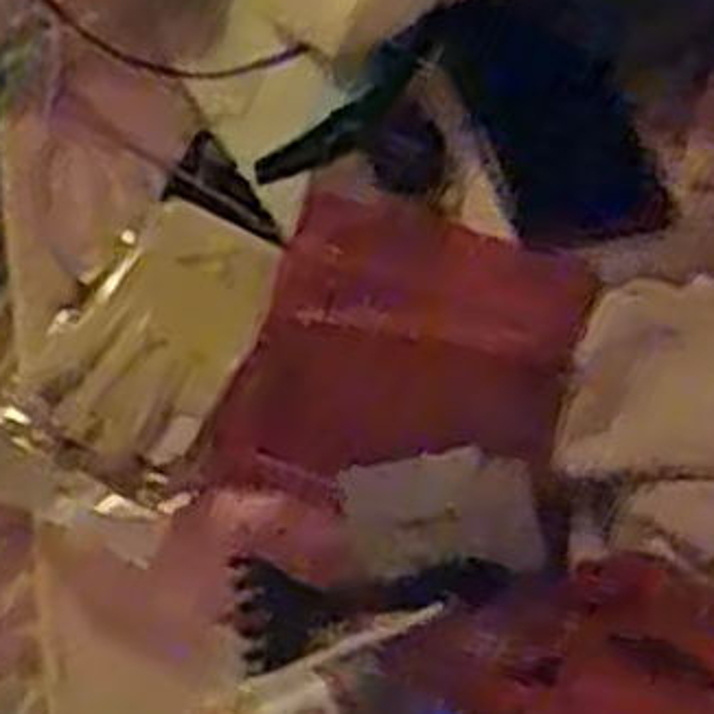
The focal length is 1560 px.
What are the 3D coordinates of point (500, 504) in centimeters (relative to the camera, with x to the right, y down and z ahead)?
(6.5, 6.7, 70.9)

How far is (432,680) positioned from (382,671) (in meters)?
0.022

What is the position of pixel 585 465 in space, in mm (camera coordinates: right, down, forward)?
(104, 50, 713)

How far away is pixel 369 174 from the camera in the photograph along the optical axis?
0.784m

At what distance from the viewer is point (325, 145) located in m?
0.804

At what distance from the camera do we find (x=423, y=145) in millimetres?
783

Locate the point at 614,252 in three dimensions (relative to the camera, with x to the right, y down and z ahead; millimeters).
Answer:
(118, -47, 730)

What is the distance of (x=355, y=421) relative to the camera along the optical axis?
73.9cm

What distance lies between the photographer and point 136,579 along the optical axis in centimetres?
70.0

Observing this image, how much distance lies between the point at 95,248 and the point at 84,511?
14.7cm

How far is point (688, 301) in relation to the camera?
704 mm

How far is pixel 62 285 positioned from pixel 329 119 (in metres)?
0.160

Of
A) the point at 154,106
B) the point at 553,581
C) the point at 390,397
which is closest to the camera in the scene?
the point at 553,581

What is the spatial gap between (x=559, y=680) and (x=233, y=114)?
0.348 meters

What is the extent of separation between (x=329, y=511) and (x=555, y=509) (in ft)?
0.335

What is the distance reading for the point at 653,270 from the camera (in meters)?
0.726

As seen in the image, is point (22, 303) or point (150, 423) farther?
point (22, 303)

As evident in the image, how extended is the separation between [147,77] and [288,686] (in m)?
0.355

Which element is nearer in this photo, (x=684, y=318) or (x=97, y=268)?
(x=684, y=318)

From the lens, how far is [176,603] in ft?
2.289

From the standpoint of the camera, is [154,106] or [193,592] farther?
[154,106]

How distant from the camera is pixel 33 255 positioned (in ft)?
2.680

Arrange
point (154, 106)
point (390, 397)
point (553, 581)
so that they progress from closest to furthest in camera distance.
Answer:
point (553, 581) → point (390, 397) → point (154, 106)
